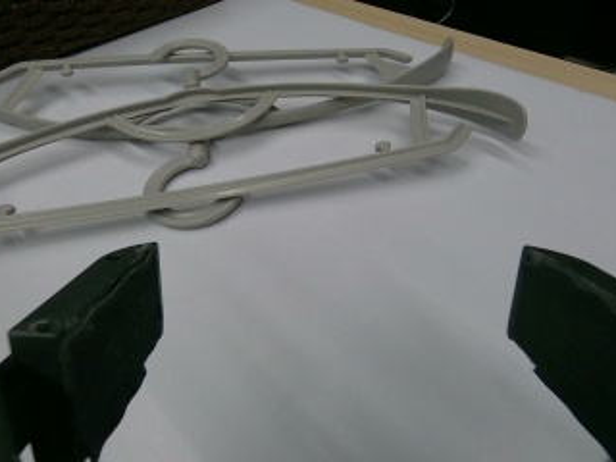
Not the pixel distance, the real one: how far is the spot at pixel column 476, row 160 from the spot at pixel column 453, row 89 (cm)?
Answer: 5.3
The spot at pixel column 72, row 437 is how far from the spot at pixel column 576, row 235 (cm)?
Answer: 25.7
Is it the spot at pixel column 359, row 54 or the spot at pixel column 453, row 89 that's farther from the camera?
Answer: spot at pixel column 359, row 54
What distance separates the spot at pixel column 77, row 220 from the camera (cm)?
Answer: 24.1
